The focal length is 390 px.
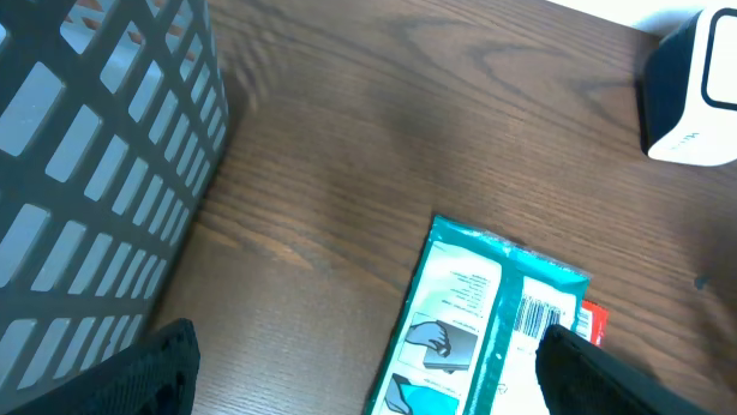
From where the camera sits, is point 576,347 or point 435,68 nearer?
point 576,347

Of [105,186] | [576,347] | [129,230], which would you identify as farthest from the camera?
[129,230]

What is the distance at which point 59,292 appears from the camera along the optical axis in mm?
148

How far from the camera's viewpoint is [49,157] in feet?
0.402

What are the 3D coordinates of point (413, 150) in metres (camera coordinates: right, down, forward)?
(0.041, -0.051, 0.352)

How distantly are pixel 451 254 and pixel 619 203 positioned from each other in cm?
17.9

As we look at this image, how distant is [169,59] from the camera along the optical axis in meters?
0.174

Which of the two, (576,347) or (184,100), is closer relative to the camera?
(576,347)

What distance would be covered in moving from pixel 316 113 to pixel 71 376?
254 mm

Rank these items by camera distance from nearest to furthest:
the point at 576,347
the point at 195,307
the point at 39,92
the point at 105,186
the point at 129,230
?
the point at 576,347, the point at 39,92, the point at 105,186, the point at 129,230, the point at 195,307

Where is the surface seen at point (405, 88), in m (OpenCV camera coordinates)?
(0.035, -0.113, 0.370)

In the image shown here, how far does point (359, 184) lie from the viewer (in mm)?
337

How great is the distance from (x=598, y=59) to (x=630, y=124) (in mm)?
79

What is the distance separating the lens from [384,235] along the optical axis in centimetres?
32.6

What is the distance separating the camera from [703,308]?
338 millimetres

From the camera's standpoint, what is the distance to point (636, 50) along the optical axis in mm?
418

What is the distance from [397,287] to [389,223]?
5.3cm

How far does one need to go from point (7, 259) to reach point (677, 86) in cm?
46.6

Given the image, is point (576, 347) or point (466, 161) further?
point (466, 161)

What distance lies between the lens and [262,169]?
331 mm

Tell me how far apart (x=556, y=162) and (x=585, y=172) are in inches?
1.16

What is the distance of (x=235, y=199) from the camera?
0.321 metres

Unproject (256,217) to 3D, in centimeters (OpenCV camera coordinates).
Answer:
(-9.1, 0.8, 31.9)
